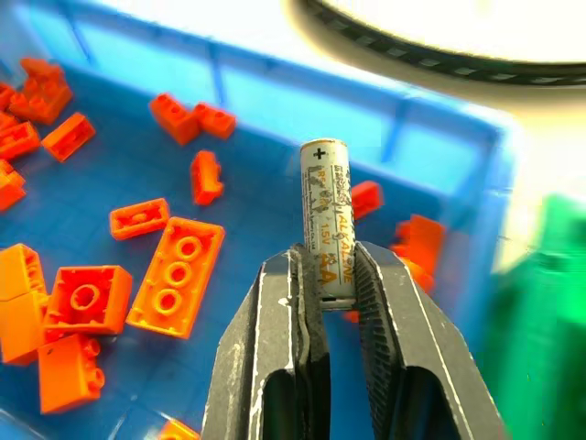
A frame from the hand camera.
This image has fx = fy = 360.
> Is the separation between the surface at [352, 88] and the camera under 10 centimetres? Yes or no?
No
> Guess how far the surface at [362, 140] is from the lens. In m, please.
The surface at [362, 140] sits about 0.218 metres away.
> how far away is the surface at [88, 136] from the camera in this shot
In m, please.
0.247 metres, roughly.
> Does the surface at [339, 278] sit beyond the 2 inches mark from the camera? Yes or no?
Yes
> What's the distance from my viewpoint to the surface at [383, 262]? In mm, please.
Roughly 81 millimetres from the viewpoint.
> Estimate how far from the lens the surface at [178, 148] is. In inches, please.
Maybe 9.5 inches.
